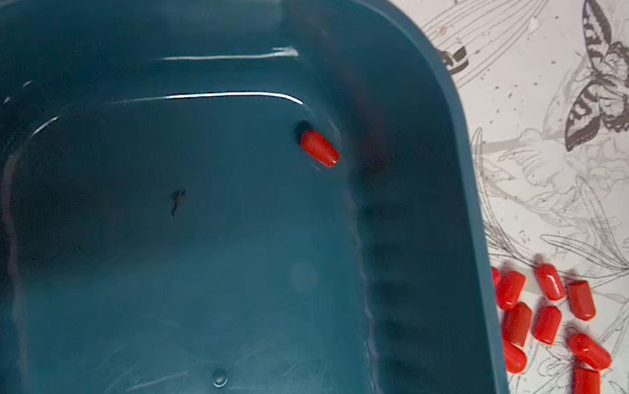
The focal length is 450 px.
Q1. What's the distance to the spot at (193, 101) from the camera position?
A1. About 176 mm.

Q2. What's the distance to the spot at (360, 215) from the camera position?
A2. About 200 mm.

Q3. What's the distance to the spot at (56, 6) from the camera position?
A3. About 110 mm.

